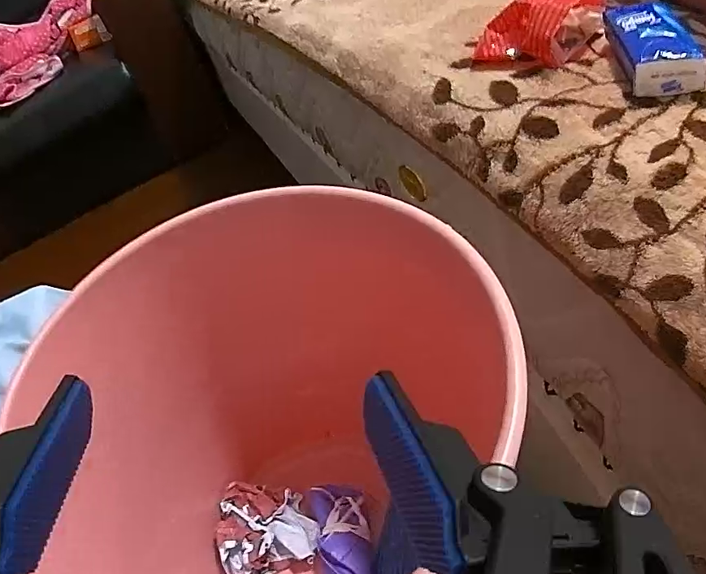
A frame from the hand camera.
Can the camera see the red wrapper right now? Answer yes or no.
Yes
